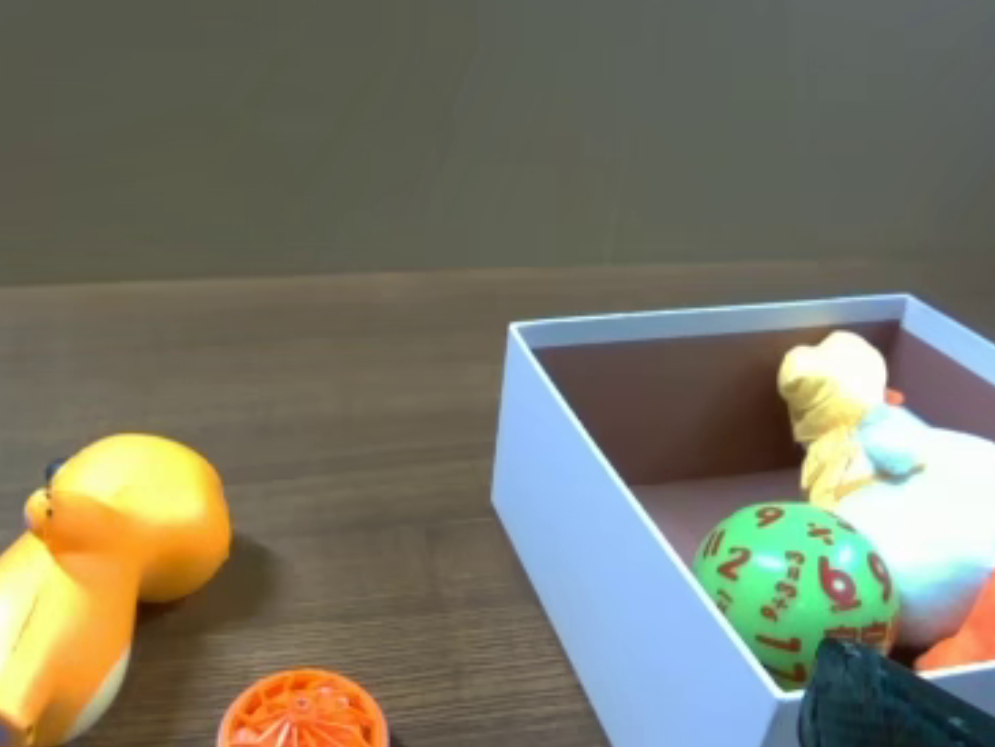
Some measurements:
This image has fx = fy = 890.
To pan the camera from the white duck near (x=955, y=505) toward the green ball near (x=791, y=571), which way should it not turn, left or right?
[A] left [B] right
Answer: [B] right
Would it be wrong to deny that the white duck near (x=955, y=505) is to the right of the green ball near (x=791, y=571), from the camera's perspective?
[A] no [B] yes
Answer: [B] yes
